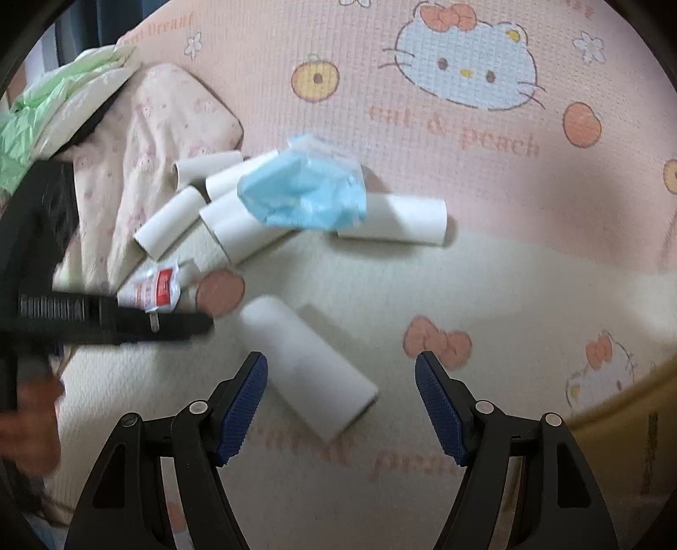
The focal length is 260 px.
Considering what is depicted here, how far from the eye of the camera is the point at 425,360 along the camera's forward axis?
0.105 metres

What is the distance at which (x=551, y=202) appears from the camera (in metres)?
0.224

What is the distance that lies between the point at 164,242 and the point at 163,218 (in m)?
0.029

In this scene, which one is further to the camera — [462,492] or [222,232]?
[222,232]

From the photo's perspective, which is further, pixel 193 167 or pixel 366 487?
pixel 193 167

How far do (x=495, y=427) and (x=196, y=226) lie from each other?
328mm

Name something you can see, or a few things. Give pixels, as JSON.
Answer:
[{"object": "crumpled light blue plastic bag", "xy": [305, 191]}, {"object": "lone white cardboard tube", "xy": [309, 364]}]

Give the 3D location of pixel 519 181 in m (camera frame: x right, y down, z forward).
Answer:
(0.219, -0.124, 0.236)

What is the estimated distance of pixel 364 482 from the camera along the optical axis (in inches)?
4.67

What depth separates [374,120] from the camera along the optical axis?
0.271 meters

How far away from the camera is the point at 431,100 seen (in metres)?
0.234

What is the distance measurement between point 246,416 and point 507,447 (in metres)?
0.090

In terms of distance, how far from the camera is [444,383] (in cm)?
8.8

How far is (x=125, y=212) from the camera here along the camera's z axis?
0.796ft

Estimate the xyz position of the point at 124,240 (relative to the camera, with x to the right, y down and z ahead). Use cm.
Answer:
(-25.5, -5.3, 23.1)

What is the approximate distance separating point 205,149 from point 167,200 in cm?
9.7

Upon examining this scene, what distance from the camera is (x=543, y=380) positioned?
12.8 cm

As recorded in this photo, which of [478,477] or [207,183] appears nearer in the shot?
[478,477]
